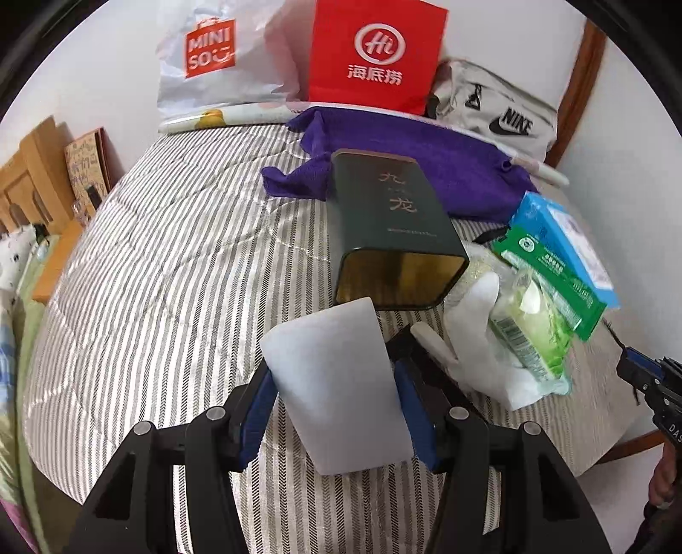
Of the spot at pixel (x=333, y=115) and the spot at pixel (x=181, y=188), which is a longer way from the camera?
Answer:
The spot at pixel (x=333, y=115).
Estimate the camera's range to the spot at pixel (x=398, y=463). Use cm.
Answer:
~13.1 cm.
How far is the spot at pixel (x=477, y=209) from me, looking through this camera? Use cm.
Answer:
~24.8 cm.
